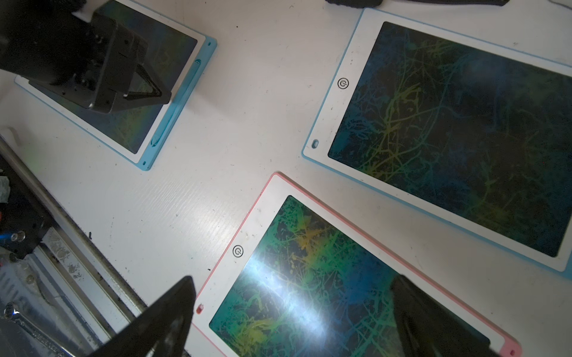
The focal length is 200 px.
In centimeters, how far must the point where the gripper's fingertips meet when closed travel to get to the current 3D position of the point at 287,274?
13.2

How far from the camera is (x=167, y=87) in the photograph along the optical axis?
269 millimetres

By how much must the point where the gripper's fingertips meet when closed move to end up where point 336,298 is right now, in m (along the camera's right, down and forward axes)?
(0.050, 0.068, 0.113)

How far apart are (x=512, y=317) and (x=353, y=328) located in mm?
145

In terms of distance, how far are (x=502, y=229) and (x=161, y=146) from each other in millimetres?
389

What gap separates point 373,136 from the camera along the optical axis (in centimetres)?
22.3

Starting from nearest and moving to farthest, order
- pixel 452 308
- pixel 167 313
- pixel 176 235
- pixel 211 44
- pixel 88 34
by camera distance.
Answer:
pixel 167 313 < pixel 88 34 < pixel 452 308 < pixel 176 235 < pixel 211 44

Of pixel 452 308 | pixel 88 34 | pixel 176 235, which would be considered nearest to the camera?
pixel 88 34

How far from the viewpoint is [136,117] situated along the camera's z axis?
0.884ft

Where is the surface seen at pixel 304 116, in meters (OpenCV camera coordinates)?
(0.020, -0.067, 0.239)

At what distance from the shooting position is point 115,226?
256 millimetres

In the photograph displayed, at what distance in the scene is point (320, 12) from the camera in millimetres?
254

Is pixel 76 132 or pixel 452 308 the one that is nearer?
pixel 452 308

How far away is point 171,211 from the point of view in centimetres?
24.8

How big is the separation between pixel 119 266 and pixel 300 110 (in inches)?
11.34

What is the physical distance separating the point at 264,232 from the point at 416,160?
180mm

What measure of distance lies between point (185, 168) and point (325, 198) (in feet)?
0.58

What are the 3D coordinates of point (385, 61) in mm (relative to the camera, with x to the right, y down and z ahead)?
(113, -124, 232)

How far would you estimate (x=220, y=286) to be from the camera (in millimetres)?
226

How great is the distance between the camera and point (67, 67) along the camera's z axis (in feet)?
0.53

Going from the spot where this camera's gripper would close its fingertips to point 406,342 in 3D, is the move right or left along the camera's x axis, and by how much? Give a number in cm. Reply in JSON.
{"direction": "right", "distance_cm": 5.2}

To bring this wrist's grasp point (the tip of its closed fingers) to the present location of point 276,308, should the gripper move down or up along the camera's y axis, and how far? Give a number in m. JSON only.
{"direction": "down", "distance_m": 0.082}

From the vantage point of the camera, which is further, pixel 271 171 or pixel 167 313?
pixel 271 171

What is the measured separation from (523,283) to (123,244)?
434mm

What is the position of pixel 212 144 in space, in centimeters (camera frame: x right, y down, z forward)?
(-9.4, -3.7, 25.1)

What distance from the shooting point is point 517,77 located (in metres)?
0.21

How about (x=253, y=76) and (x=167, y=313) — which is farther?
(x=253, y=76)
